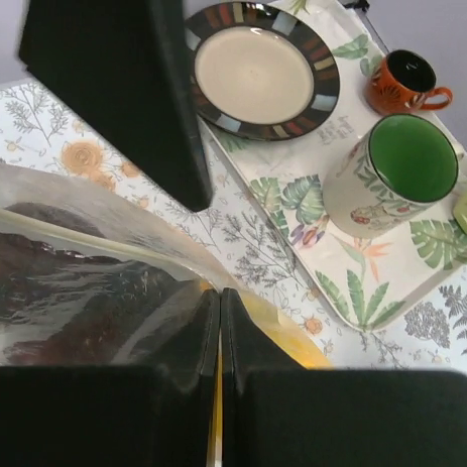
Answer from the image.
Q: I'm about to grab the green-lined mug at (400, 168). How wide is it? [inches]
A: About 3.6 in.
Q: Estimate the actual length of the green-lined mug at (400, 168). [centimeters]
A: About 14.5 cm.
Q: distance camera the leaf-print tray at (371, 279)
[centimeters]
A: About 46.9 cm.
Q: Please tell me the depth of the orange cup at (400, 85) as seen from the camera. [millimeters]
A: About 495 mm.
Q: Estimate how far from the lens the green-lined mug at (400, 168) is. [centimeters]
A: About 44.2 cm.
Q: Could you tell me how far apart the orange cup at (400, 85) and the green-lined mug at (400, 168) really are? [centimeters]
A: About 13.0 cm.
